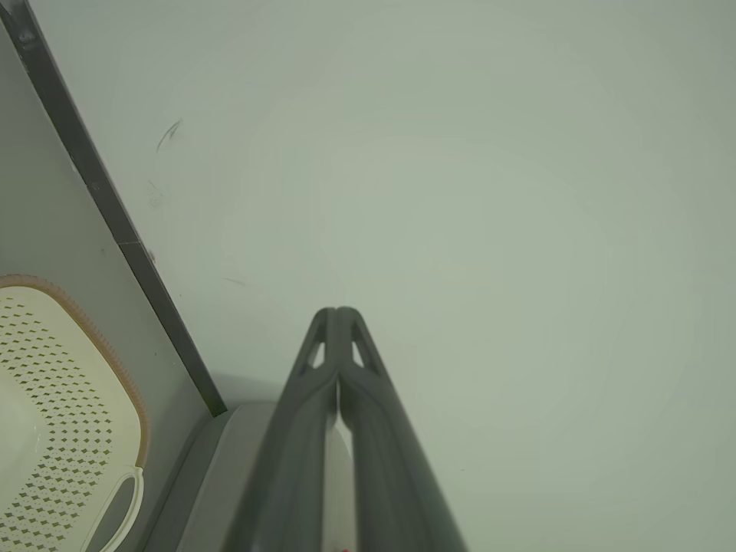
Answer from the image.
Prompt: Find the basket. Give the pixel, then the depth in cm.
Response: column 7, row 415, 39.2 centimeters

